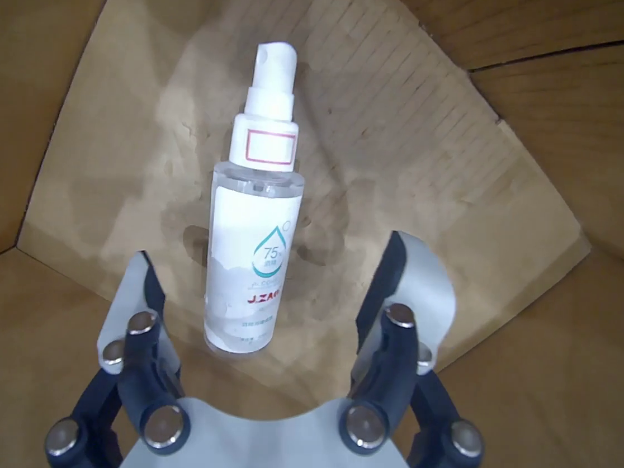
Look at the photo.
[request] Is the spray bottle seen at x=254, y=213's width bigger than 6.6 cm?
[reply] no
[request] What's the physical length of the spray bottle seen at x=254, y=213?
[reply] 12.8 cm
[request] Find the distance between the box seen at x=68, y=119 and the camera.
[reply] 12.8 cm
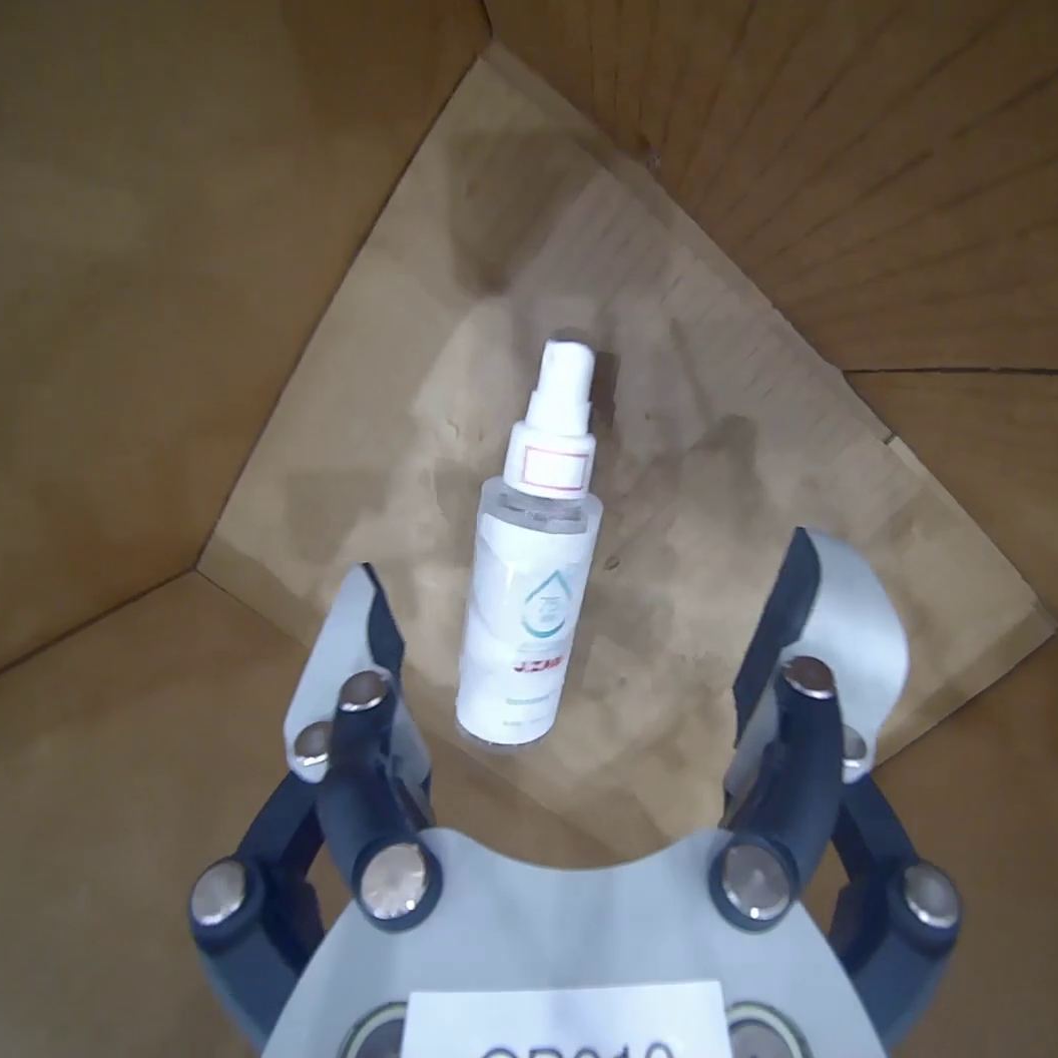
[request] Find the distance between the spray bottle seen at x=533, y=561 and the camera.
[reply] 13.4 cm
